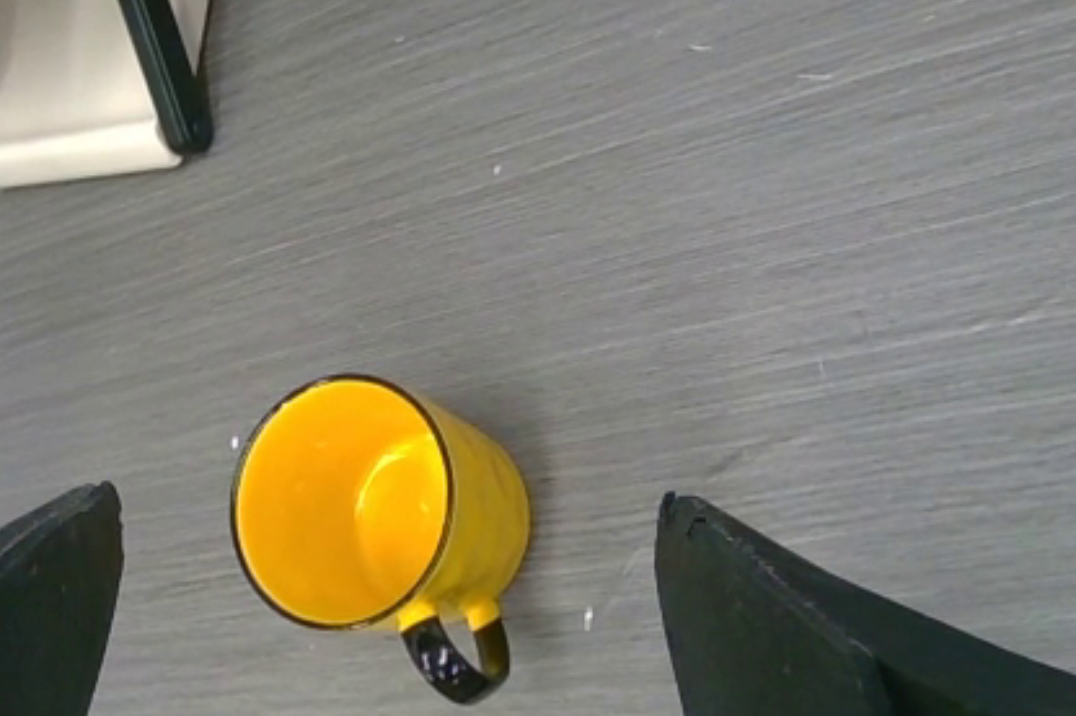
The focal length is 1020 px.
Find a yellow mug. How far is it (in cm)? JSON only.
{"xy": [376, 507], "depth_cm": 41.9}
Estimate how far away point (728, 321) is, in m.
0.382
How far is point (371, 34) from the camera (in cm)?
48.7
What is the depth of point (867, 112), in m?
0.374
